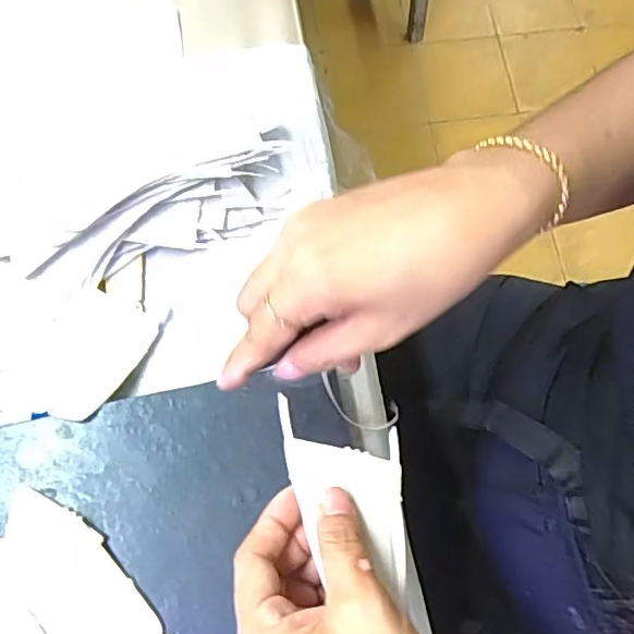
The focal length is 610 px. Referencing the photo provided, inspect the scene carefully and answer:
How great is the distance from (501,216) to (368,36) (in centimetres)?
124.6

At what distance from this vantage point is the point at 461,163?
26.4 cm

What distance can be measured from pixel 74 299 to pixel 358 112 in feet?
3.423

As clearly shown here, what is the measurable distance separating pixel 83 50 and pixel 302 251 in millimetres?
314

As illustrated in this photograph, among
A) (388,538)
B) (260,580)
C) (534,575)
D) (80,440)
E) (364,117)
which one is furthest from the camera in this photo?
(364,117)

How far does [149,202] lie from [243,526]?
208 mm

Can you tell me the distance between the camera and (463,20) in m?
1.411

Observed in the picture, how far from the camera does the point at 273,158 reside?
1.372 feet

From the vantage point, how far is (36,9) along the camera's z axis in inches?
18.33

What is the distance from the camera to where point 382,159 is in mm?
1288

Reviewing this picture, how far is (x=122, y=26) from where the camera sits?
46.6cm

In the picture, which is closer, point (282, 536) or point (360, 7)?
point (282, 536)

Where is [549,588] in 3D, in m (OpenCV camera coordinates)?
(0.153, 0.179, 0.393)

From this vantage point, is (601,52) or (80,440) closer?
(80,440)

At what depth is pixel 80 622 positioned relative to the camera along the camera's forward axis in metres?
0.311

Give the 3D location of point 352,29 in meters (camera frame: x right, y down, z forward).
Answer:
(0.075, -0.609, 1.349)

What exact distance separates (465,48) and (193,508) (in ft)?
4.340

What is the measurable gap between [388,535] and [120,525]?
0.158m

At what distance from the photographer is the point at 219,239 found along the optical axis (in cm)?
40.8

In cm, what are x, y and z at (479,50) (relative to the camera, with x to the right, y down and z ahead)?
(35.9, -58.5, 139.9)

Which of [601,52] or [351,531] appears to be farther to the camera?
[601,52]

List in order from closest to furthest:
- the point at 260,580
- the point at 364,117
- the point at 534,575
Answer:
the point at 260,580
the point at 534,575
the point at 364,117

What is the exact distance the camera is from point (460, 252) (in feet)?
0.796
